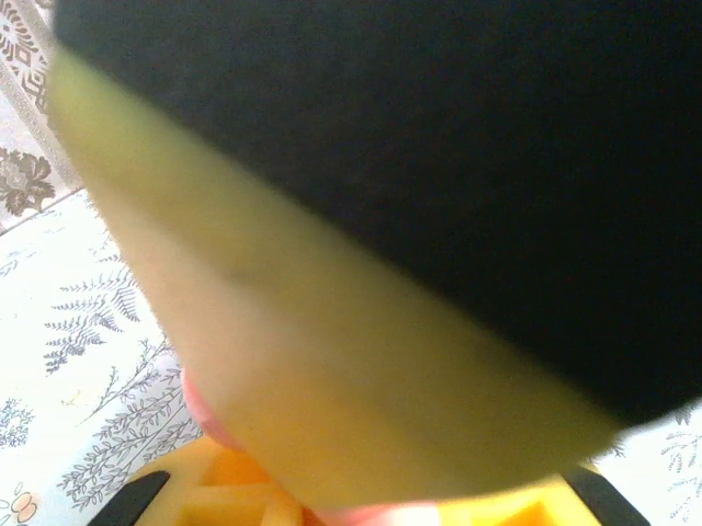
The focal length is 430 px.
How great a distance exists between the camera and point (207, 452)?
7.0 cm

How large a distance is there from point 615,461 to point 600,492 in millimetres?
190

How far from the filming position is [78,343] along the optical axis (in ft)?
0.976

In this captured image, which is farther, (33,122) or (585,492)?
(33,122)

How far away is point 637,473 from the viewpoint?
0.202 metres

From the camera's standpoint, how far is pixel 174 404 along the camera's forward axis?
255mm

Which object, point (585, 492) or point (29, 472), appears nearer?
point (585, 492)

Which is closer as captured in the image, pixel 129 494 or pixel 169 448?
pixel 129 494

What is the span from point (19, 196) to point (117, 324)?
252 millimetres

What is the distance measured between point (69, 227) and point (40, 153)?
0.357ft

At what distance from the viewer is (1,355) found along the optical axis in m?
0.297

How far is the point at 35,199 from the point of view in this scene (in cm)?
45.5

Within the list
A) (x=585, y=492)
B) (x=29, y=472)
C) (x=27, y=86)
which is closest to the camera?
(x=585, y=492)

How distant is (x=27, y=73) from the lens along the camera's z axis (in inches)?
16.44

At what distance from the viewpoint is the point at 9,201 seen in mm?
437

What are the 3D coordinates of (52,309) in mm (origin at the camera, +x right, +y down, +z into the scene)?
(-233, 35, 325)

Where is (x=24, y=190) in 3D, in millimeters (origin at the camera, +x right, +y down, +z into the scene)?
(-347, -77, 445)

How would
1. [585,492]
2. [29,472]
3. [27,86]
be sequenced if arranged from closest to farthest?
[585,492]
[29,472]
[27,86]

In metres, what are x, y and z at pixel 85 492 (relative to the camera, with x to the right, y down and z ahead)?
(-0.142, 0.121, 0.223)

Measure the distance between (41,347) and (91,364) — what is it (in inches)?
1.91

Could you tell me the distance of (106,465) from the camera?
23.2 cm

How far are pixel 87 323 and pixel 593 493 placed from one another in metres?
0.342

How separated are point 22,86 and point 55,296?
0.234m
